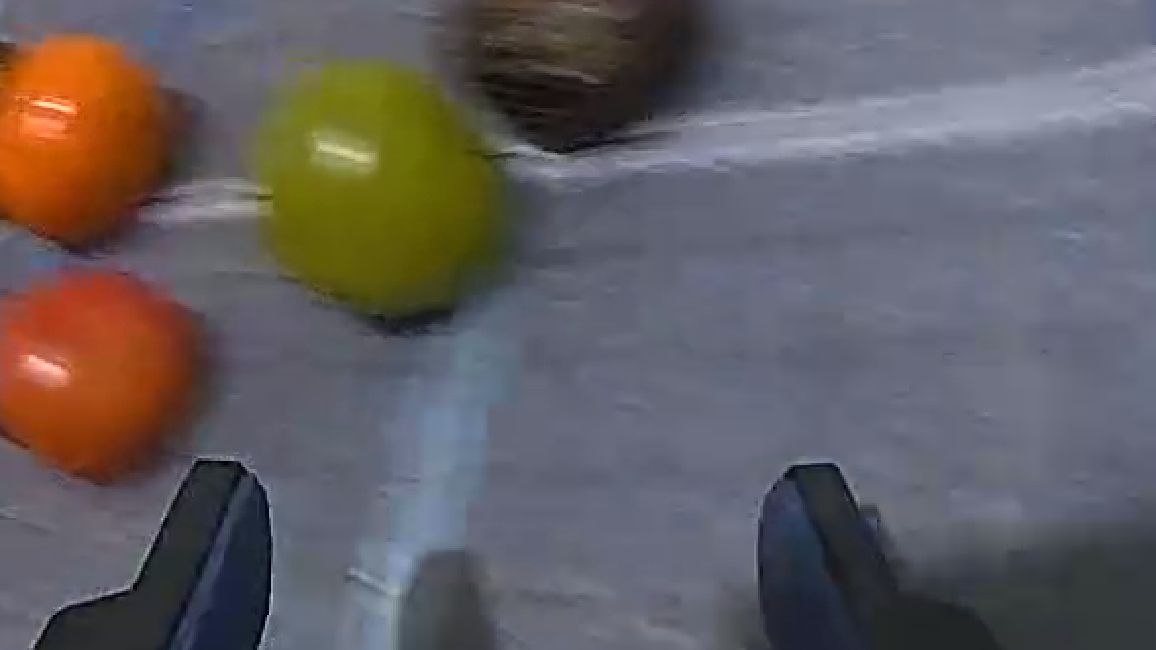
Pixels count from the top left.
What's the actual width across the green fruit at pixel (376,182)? 33 mm
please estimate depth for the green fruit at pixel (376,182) 168 mm
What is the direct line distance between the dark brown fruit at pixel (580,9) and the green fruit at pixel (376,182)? 40 mm
